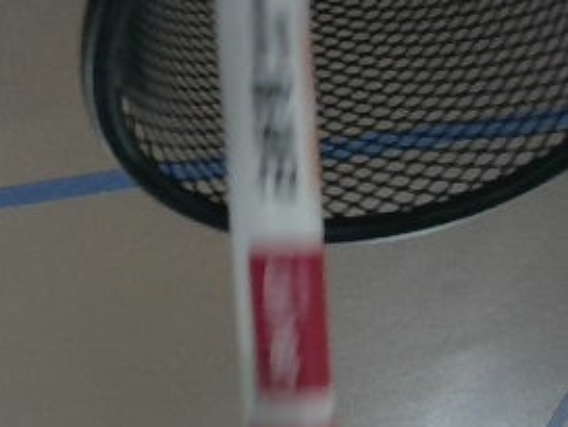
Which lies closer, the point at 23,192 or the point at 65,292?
the point at 23,192

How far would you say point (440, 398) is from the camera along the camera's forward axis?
50.7 centimetres

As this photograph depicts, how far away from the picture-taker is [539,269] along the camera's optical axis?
413mm

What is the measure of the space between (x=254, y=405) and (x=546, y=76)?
8.2cm

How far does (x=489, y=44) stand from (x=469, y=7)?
0.011m

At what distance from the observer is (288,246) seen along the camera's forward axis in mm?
151

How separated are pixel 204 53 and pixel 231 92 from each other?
0.038 meters

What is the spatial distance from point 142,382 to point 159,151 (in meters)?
0.292

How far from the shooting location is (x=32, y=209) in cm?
32.4

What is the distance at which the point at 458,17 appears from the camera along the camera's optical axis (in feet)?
0.657

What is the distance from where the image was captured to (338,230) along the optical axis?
18.3cm

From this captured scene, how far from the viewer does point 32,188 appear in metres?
0.315

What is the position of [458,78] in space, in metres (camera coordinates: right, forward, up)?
(0.034, 0.195, 0.027)

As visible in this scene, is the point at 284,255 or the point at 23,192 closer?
the point at 284,255

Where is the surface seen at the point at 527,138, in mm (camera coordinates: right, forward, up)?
(45, 183, 14)

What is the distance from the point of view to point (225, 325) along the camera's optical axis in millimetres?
409

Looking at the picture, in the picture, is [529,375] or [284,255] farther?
[529,375]

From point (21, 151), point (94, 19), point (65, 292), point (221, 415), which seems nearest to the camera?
point (94, 19)

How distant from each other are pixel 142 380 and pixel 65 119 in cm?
17.8

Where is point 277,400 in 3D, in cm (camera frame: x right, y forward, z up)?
(-0.1, 15.2, -3.0)

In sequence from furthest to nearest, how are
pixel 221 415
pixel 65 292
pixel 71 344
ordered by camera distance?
pixel 221 415
pixel 71 344
pixel 65 292

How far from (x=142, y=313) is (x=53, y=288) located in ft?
0.135

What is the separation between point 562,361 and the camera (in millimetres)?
492
